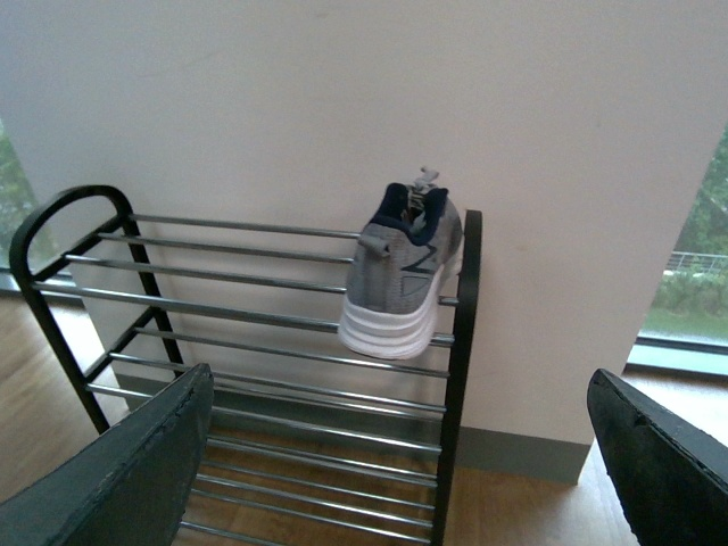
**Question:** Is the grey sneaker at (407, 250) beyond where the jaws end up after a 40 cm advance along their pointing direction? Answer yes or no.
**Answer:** no

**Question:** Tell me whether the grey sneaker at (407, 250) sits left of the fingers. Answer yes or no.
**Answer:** no

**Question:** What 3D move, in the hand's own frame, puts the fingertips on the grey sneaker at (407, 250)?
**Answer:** 2.7 cm to the right, 9.9 cm down and 26.2 cm forward

